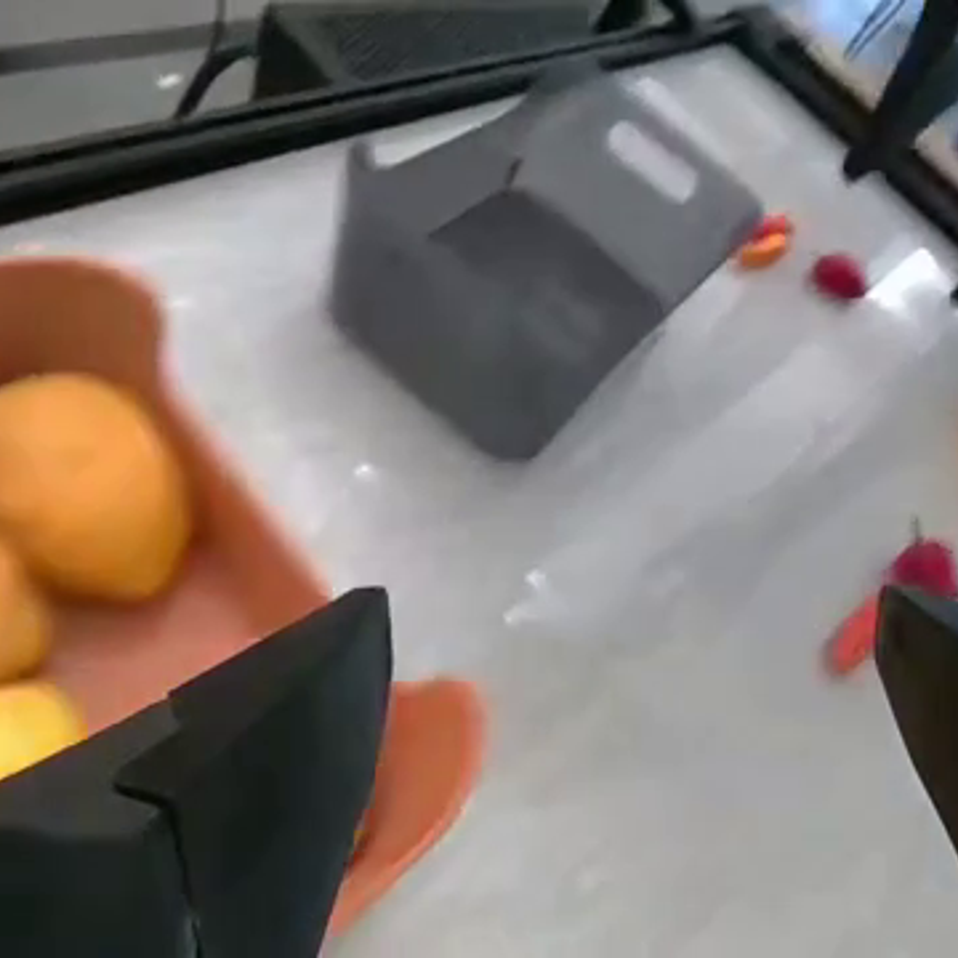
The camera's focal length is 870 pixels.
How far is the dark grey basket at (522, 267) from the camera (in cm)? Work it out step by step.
Actual size ≈ 14.7 cm
Edges: (431, 150), (636, 348)
Apparent size = √((636 - 431)² + (348 - 150)²) = 285 px
Distance from the camera = focal length × actual size / apparent size = 870 × 14.7 / 285 = 44.9 cm
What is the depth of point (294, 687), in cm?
7.8
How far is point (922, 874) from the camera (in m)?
0.359
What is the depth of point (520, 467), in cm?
39.1
